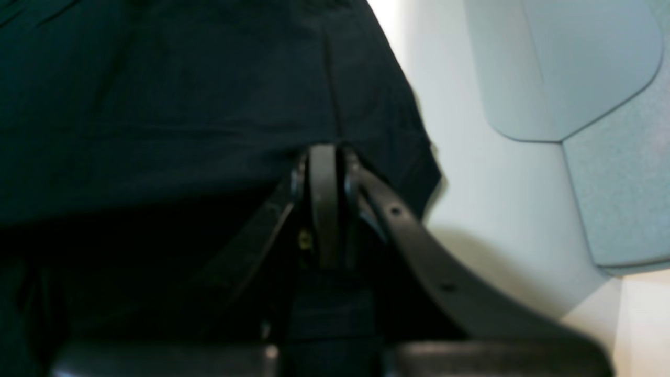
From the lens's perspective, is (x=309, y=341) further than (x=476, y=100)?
No

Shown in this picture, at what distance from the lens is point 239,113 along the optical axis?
0.741 feet

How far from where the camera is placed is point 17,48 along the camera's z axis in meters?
0.229

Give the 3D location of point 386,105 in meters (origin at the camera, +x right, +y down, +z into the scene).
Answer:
(0.042, -0.069, 0.239)

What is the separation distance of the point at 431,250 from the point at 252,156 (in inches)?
6.84

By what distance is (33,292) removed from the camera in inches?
6.65

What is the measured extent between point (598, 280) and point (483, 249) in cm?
8.8

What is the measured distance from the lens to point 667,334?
198mm

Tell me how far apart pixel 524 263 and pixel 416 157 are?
109 millimetres

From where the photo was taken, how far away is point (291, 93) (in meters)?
0.236

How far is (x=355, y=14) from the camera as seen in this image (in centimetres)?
27.1

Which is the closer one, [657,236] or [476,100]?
[657,236]

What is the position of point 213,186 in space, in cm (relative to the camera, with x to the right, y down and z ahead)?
(-8.5, -0.2, 19.9)

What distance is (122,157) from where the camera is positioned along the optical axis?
206 millimetres

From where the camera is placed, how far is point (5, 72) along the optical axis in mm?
221

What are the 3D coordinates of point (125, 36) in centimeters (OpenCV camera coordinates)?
(-17.8, -12.9, 24.0)

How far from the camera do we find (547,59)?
252 millimetres

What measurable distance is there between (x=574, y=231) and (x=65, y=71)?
418 mm

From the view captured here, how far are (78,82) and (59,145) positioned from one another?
0.181ft

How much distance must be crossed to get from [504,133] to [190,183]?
25.1 cm
